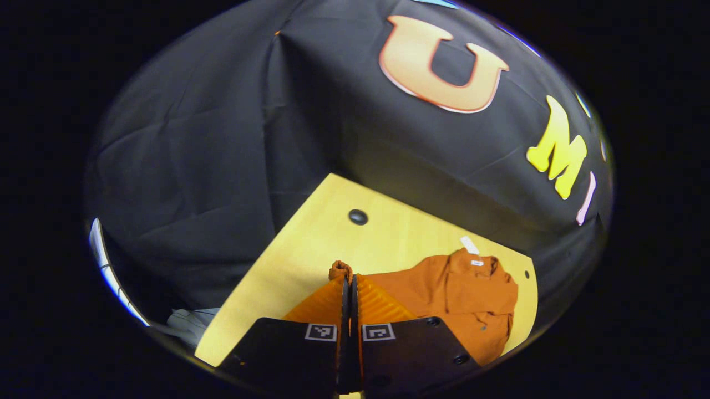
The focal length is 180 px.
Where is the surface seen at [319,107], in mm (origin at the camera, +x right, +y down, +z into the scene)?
(-87, -279, 390)

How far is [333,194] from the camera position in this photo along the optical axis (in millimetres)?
510

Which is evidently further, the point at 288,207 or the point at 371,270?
the point at 288,207

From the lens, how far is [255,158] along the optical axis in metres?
0.453

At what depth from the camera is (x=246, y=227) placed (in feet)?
1.892

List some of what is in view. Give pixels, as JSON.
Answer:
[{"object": "bunched sleeve cuff", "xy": [340, 270]}, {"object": "garment", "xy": [471, 293]}]

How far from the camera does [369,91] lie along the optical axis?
331 mm

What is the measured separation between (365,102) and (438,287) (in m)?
0.503

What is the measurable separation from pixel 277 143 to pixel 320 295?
508 mm

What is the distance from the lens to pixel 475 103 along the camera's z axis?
27.2 cm

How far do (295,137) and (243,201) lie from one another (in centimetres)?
29.5

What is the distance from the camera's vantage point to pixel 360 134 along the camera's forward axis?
0.423 m

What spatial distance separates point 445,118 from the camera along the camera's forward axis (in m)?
0.327

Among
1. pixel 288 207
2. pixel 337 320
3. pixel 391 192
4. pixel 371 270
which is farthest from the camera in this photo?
pixel 288 207

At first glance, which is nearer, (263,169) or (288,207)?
(263,169)

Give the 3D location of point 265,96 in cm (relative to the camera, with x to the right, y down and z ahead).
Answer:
(-23.1, -32.0, 34.6)

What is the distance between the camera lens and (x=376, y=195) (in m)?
0.560

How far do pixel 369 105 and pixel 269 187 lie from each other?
45.2cm
